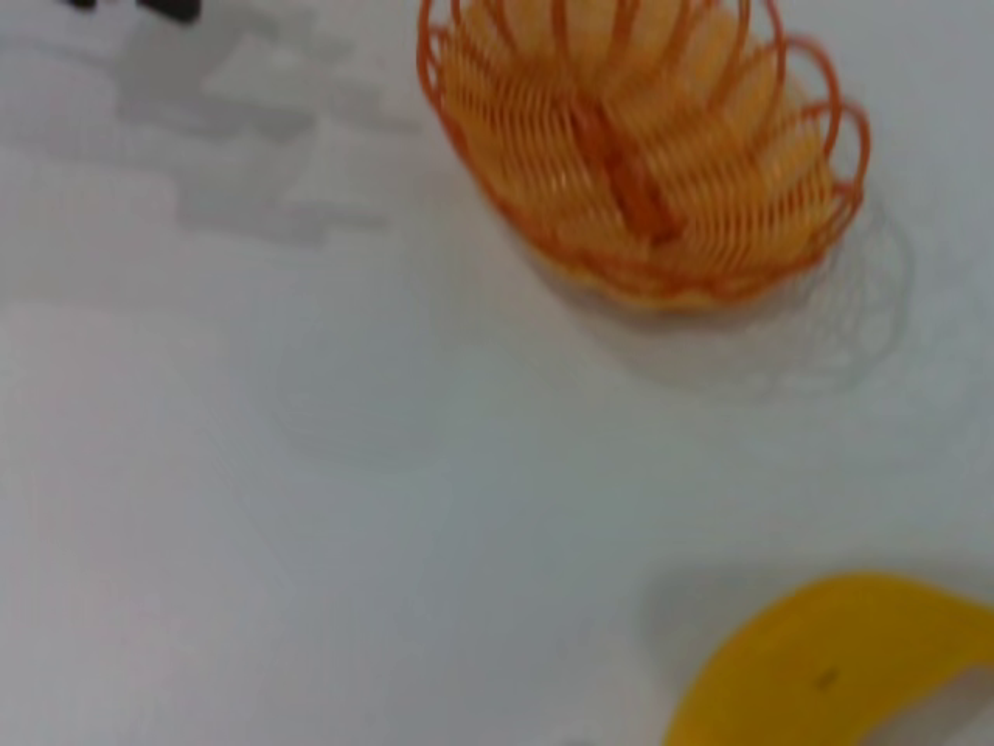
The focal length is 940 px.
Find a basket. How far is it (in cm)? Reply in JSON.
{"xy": [643, 135], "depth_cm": 34.0}
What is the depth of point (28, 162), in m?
0.360
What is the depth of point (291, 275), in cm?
32.2
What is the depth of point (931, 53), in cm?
36.0
